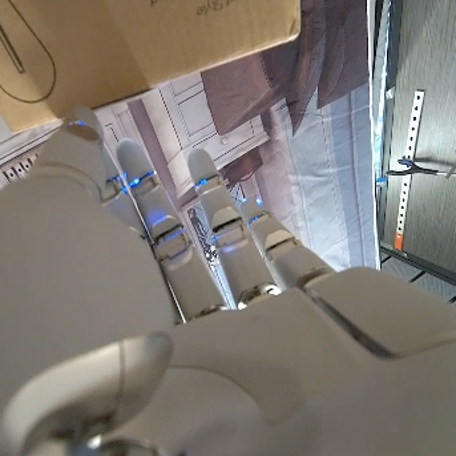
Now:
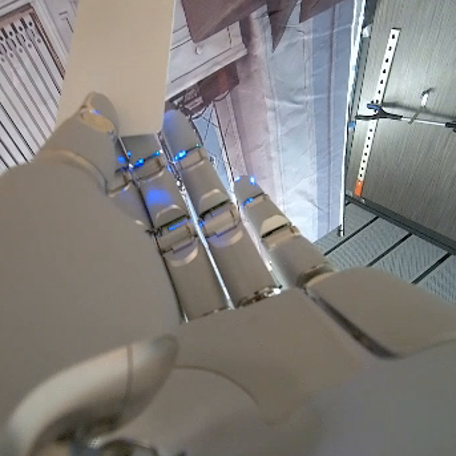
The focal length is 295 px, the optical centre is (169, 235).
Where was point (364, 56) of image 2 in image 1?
[390, 115]
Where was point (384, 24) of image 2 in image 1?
[407, 87]
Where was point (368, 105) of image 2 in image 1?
[400, 161]
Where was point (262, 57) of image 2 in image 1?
[283, 141]
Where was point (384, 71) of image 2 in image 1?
[413, 128]
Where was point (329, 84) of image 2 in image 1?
[351, 156]
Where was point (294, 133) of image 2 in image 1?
[320, 203]
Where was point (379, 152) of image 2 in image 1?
[417, 206]
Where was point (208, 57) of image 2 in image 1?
[232, 146]
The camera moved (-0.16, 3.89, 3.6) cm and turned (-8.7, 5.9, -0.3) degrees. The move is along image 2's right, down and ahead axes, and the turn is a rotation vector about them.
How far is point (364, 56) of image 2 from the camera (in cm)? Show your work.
Match in image 1: (390, 115)
Lens distortion: small, but non-square pixels can throw off triangulation
Depth by eye ≈ 154.4 cm
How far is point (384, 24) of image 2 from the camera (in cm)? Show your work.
Match in image 1: (407, 87)
Lens distortion: small, but non-square pixels can throw off triangulation
Depth by eye ≈ 140.6 cm
